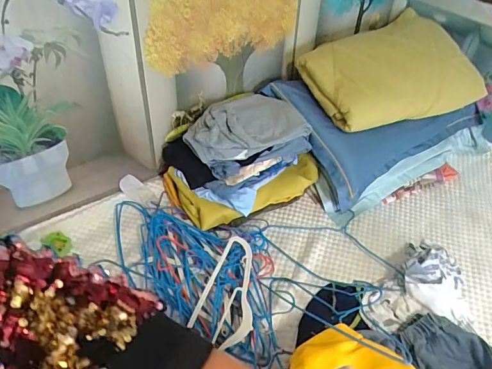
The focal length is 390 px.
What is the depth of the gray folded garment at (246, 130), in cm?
114.0
